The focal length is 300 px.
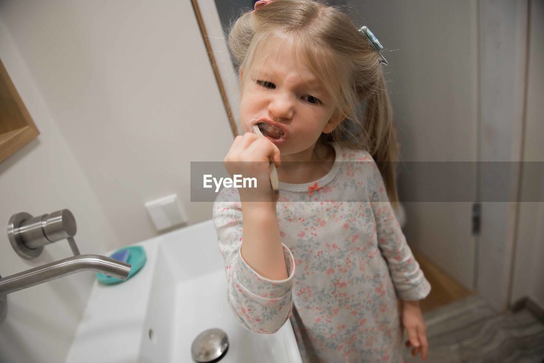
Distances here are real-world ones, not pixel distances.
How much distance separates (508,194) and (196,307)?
0.95m

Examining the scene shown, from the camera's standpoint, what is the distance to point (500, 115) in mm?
841

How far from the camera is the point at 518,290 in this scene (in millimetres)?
1087

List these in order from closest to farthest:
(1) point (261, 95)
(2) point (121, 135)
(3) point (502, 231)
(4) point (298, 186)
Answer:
(1) point (261, 95)
(4) point (298, 186)
(2) point (121, 135)
(3) point (502, 231)

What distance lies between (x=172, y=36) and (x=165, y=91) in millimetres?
117

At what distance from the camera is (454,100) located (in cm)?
94

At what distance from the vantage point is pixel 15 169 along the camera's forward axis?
0.50m

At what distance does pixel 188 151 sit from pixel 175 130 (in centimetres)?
6

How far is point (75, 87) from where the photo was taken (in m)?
0.65

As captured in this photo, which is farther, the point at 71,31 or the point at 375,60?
the point at 71,31

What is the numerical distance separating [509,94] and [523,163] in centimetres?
21

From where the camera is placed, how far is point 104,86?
0.66m

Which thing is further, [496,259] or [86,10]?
[496,259]

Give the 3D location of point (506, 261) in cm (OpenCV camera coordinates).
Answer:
(80, 27, 103)

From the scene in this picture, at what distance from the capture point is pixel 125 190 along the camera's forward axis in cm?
76

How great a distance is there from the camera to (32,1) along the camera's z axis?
59cm

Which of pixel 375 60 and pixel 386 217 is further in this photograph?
pixel 386 217

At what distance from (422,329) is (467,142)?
2.05 ft

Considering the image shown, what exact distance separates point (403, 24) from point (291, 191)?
0.59 metres

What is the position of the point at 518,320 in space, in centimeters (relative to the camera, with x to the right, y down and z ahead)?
(90, 51, 110)

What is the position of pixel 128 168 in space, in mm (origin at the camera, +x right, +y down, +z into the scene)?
(-351, -31, 737)

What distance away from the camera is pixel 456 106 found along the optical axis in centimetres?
94

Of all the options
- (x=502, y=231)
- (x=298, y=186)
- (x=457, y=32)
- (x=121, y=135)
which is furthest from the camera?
(x=502, y=231)
